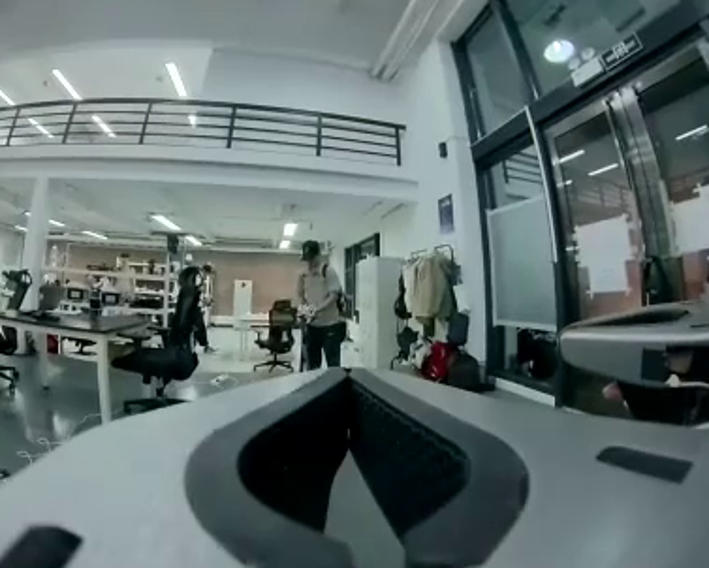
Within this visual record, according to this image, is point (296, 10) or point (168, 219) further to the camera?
point (168, 219)

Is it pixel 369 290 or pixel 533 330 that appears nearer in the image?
pixel 533 330

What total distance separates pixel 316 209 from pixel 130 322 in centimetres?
336.0

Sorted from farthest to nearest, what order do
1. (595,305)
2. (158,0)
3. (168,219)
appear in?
(168,219), (158,0), (595,305)

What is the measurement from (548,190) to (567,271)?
0.73 metres

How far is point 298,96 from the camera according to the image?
3768mm

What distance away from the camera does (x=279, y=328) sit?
4.34m

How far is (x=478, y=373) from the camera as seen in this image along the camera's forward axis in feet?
8.97

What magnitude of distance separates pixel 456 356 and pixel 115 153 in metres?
4.73

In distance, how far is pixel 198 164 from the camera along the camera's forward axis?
10.259 feet

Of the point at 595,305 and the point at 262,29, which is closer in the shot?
the point at 595,305

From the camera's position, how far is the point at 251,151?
127.71 inches

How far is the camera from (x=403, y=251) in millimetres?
4536

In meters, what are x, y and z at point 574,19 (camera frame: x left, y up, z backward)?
(-2.113, 2.313, -1.527)

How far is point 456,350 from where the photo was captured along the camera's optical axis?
2.89 meters

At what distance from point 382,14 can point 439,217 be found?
3.24m

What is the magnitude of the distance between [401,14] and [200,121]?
11.344ft

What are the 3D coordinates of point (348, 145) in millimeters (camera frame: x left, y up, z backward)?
(77, 2107, -3983)

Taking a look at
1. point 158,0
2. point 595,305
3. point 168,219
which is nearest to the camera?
point 595,305

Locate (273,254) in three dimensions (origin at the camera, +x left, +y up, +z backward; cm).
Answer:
(207.4, 71.5, -706.4)

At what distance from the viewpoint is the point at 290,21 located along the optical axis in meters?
3.18

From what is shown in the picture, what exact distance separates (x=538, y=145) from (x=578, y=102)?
0.53m

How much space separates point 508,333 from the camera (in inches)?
115.95
